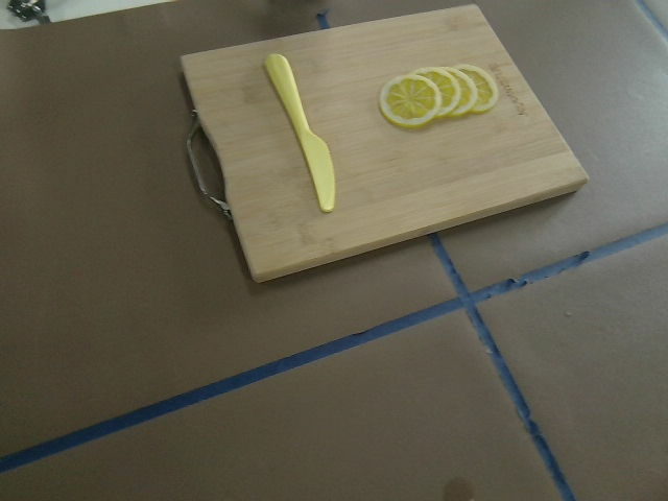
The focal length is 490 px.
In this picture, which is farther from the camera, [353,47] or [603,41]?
[603,41]

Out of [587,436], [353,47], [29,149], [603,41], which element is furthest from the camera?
[603,41]

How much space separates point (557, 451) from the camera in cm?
37.4

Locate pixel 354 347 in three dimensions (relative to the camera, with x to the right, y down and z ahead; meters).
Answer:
(0.016, 0.075, 0.389)

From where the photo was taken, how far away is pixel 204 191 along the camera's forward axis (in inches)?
16.85

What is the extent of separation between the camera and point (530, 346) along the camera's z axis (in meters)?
0.41

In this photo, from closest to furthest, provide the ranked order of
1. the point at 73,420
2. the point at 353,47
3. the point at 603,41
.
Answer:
the point at 73,420
the point at 353,47
the point at 603,41

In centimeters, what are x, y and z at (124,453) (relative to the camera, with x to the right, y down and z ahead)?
(-14.8, 14.1, 34.2)

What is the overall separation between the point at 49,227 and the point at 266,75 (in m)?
0.24

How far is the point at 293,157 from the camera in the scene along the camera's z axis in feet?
1.44

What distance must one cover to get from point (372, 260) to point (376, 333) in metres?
0.07

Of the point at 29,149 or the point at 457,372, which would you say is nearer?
the point at 457,372

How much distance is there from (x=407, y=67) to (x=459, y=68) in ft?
0.17

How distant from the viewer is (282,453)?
0.35m

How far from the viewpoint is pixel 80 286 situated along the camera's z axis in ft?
1.27

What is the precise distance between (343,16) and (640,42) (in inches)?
13.86

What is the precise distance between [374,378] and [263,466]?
0.341 feet

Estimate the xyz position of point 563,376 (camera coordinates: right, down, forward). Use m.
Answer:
(0.187, 0.101, 0.398)

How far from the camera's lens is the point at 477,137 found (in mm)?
466

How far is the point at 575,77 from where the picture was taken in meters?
0.53

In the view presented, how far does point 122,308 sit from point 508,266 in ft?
1.07

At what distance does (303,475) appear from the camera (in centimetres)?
34.9

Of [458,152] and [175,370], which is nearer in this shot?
[175,370]
